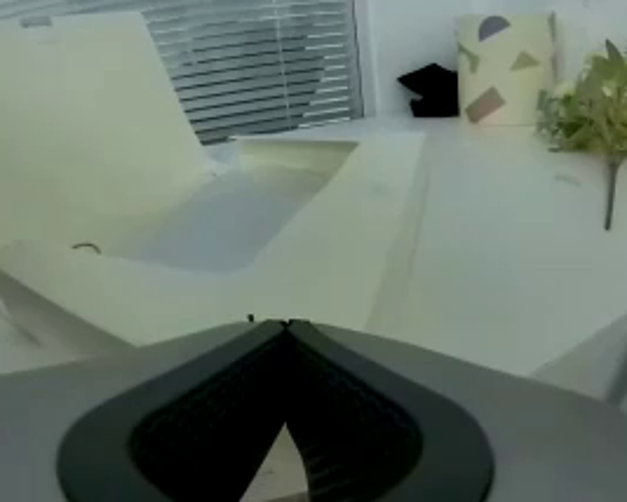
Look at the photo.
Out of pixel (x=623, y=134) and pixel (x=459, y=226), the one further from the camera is pixel (x=623, y=134).
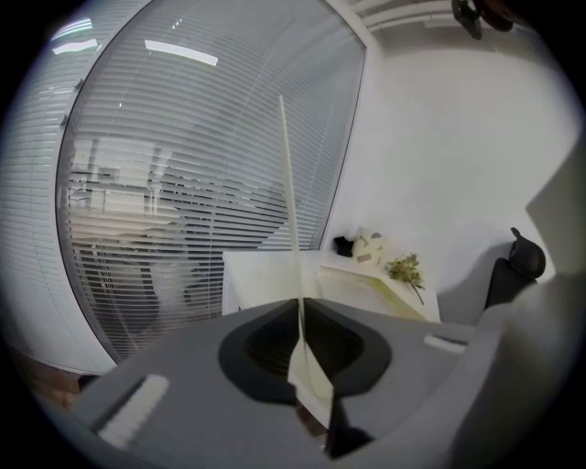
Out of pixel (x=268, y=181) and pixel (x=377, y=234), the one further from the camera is pixel (x=377, y=234).
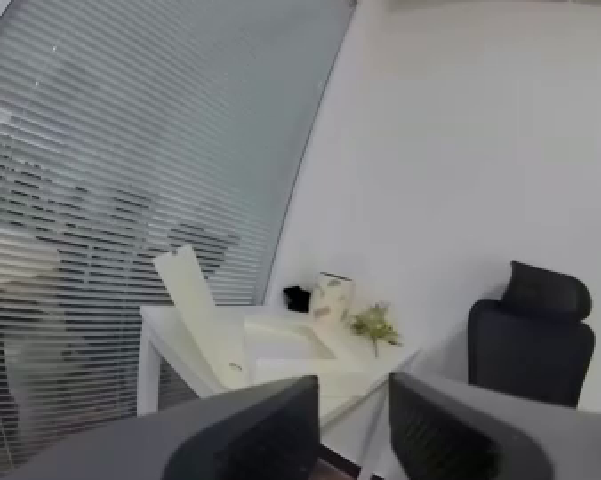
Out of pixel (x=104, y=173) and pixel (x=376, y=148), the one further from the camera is pixel (x=376, y=148).
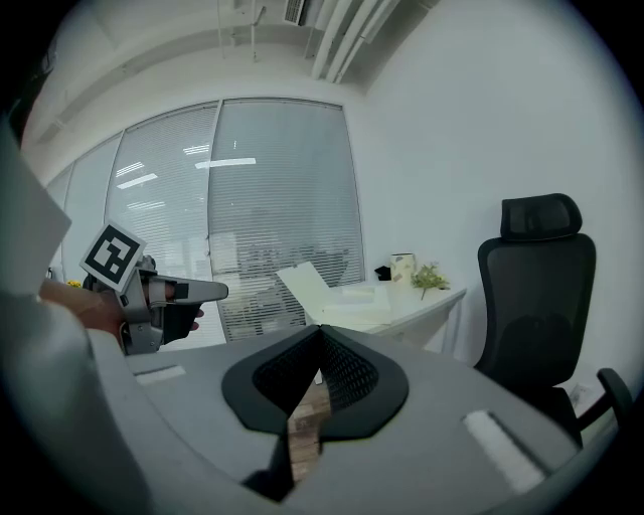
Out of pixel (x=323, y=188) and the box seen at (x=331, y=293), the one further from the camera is pixel (x=323, y=188).
